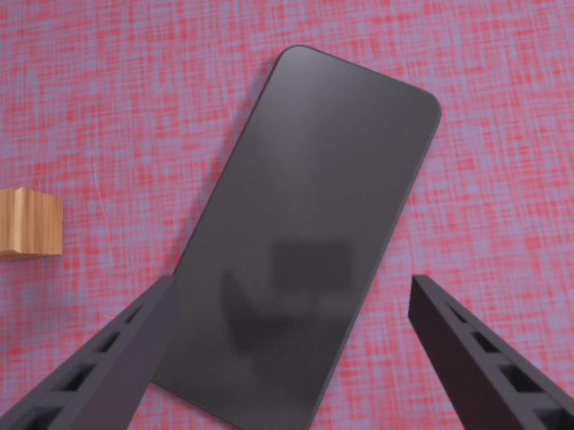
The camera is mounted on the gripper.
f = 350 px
If you compare the phone and the cube, the one nearest the gripper jaws is the phone.
From the fingertips, the distance to the surface at (53, 73) comes to 0.161m.
Lining up the fingers on the surface at (397, 155) means moving them 0.043m right and 0.036m up.
Before approaching the surface at (0, 28), the arm must first move 0.147m left and 0.092m up.
